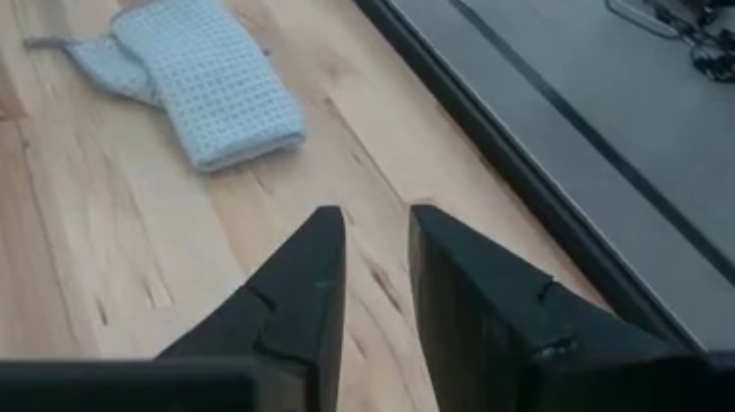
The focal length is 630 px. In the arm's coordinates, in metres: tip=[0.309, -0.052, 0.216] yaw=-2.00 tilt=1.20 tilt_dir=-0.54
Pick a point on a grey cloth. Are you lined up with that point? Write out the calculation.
Grey cloth: pixel (189, 69)
Going straight down, the gripper lands: below the image
Offset right in the image ≈ -0.048 m
Offset up in the image ≈ 0.280 m
Image right, in the arm's axes = (cos(yaw), sin(yaw)) = (cos(-2.00), sin(-2.00)) = (-0.416, -0.909)
Image up, in the arm's axes = (-sin(yaw), cos(yaw)) = (0.909, -0.416)
Move = offset right · image right + offset up · image up = -0.048 · (-0.416, -0.909) + 0.280 · (0.909, -0.416) = (0.274, -0.073) m
Target = tip + move = (0.309, -0.052) + (0.274, -0.073) = (0.583, -0.125) m
Distance to move = √(0.274² + (-0.073)²) = 0.284 m
Lined up (within 0.02 m)? 0.284 ≥ 0.02, so no
